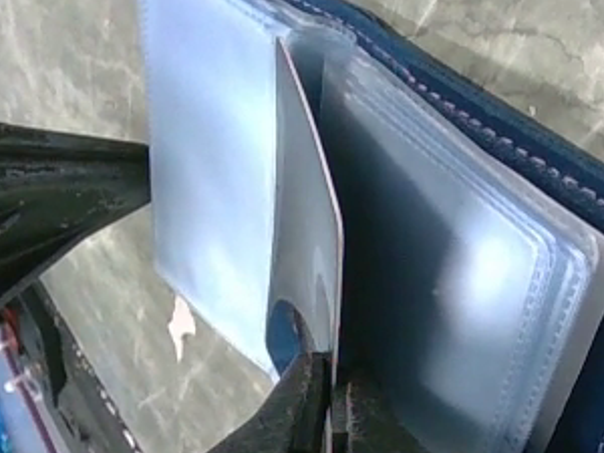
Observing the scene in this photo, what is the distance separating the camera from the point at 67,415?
47.2 centimetres

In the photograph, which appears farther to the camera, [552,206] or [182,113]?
[182,113]

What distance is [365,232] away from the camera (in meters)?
0.144

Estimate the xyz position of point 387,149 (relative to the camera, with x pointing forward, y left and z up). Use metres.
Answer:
(0.133, -0.014, 0.013)

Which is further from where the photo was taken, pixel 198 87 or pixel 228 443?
pixel 198 87

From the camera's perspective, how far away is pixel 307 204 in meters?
0.155

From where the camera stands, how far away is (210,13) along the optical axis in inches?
6.48

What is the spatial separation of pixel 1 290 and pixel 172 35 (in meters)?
0.103

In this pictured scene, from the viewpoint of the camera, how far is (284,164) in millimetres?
161

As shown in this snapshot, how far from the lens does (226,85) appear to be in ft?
0.554

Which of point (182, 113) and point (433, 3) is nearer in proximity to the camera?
point (433, 3)

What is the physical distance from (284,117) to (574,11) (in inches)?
2.55

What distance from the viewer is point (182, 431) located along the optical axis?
0.310 meters

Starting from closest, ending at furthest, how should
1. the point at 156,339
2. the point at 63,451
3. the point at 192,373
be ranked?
1. the point at 192,373
2. the point at 156,339
3. the point at 63,451

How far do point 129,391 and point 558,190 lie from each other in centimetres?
28.7

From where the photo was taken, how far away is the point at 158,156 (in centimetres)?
20.9

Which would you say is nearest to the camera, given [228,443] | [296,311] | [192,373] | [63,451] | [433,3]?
[228,443]

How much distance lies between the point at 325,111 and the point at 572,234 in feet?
0.193

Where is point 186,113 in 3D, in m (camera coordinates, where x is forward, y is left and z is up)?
(0.188, 0.027, 0.026)

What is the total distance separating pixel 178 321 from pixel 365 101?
15.9 centimetres

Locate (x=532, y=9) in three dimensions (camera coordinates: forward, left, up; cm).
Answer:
(11.0, -3.2, 3.0)

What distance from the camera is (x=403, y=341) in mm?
140

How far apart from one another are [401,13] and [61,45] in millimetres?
197
